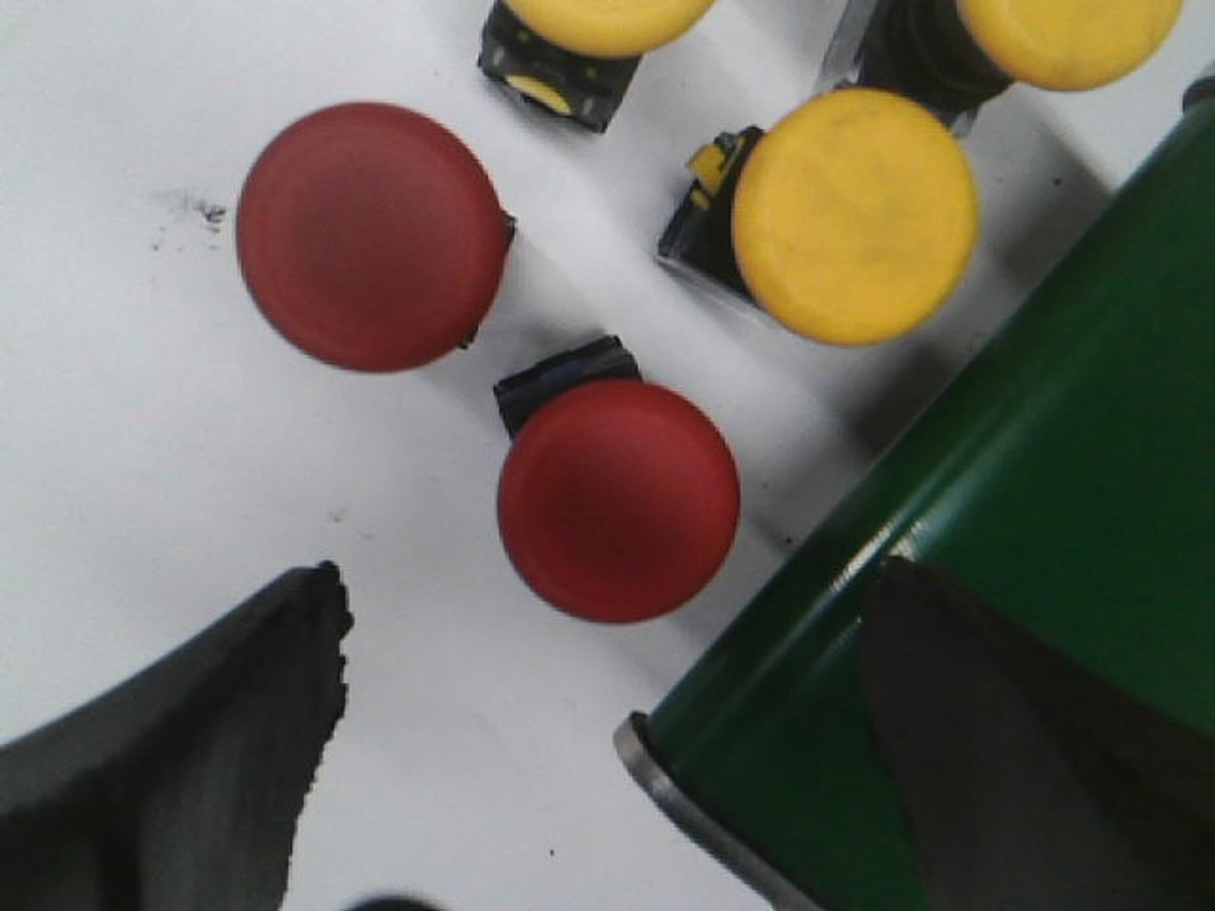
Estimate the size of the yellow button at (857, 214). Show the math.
Real span ≈ 3.8 cm
Edges: (765, 307), (944, 129)
Span in the image = √((944 - 765)² + (307 - 129)²) = 252 px
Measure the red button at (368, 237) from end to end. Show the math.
Real span ≈ 3.8 cm
Edges: (238, 237), (505, 237)
Span in the image = 505 - 238 = 267 px
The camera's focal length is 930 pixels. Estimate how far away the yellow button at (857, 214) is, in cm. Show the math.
Distance from the camera = focal length · real span / span in the image = 930 · 3.8 / 252 = 14.0 cm
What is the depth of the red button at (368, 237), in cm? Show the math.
Distance from the camera = focal length · real span / span in the image = 930 · 3.8 / 267 = 13.2 cm
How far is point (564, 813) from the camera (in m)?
0.231
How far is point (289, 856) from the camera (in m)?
0.104
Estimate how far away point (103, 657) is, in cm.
21.3
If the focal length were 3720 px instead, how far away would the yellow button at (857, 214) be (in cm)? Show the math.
Distance from the camera = focal length · real span / span in the image = 3720 · 3.8 / 252 = 56.1 cm
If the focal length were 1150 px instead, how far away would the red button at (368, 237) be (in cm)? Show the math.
Distance from the camera = focal length · real span / span in the image = 1150 · 3.8 / 267 = 16.4 cm
